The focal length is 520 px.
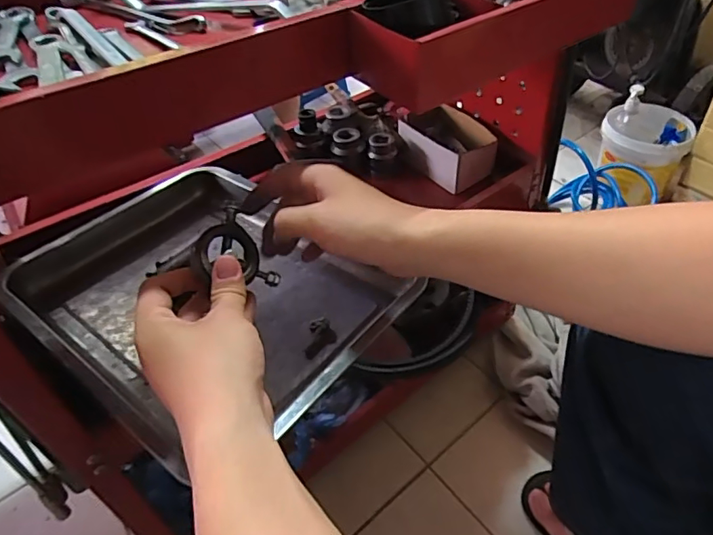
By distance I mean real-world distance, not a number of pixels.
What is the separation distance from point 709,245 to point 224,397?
0.31 metres

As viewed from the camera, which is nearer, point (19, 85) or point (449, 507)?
point (19, 85)

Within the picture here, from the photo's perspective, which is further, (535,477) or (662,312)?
(535,477)

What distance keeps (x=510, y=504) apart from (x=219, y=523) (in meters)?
0.68

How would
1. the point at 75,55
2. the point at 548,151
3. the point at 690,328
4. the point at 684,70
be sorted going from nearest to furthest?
the point at 690,328 → the point at 75,55 → the point at 548,151 → the point at 684,70

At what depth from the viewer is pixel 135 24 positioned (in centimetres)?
49.0

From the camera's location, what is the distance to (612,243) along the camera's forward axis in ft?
1.09

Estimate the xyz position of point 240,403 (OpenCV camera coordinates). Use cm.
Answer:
(-6.2, 7.3, 29.5)

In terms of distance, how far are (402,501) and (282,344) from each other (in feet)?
1.42

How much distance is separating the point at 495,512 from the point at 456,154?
0.54 meters

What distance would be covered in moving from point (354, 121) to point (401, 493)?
59.7 cm

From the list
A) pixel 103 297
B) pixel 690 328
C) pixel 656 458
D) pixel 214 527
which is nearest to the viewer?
pixel 214 527

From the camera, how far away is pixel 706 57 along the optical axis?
48.05 inches

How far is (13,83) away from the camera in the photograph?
40.6cm

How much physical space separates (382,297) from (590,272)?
0.27 meters

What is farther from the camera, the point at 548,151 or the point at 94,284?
the point at 548,151

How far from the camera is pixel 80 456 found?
471 millimetres

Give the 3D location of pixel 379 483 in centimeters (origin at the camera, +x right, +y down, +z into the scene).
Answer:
(3.8, 33.6, 84.5)

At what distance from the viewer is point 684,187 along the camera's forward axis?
1.19 meters

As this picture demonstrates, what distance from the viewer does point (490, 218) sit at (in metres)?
0.37

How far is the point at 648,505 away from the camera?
0.48 meters

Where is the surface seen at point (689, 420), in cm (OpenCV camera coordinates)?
(23.1, 10.5, 35.5)

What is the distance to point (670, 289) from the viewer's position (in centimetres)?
31.7
